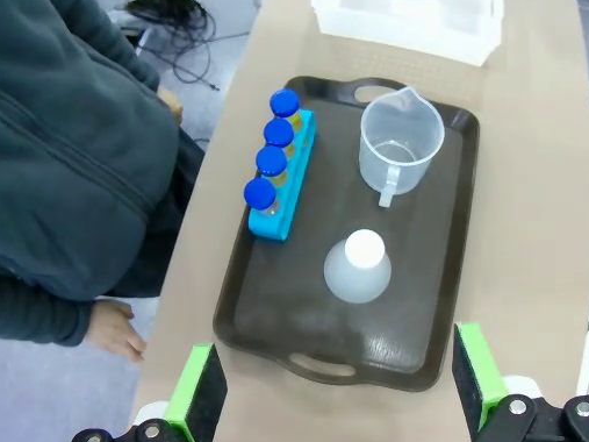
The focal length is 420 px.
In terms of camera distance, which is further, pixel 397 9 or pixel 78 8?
pixel 397 9

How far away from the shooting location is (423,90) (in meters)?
0.603

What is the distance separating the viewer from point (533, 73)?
59.6 centimetres

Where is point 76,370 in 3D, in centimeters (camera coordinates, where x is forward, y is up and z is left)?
(141.5, -57.5, 84.8)

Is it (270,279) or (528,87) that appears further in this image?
(528,87)

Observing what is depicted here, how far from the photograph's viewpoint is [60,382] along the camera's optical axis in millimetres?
1405

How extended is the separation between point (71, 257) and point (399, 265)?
42.0 centimetres

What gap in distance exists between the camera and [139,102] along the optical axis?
0.550 metres

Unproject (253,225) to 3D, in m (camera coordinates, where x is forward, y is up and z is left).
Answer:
(0.510, -0.005, 0.049)

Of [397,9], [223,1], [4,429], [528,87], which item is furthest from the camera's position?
[223,1]

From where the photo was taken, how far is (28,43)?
355mm

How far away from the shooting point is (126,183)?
521 mm

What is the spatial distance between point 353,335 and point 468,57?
45.6 cm

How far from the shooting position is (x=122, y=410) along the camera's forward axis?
1356mm

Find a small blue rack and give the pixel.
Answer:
(284, 200)

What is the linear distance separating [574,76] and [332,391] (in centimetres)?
64.6

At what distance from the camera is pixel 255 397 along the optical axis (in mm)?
506

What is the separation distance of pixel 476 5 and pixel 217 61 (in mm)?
1321
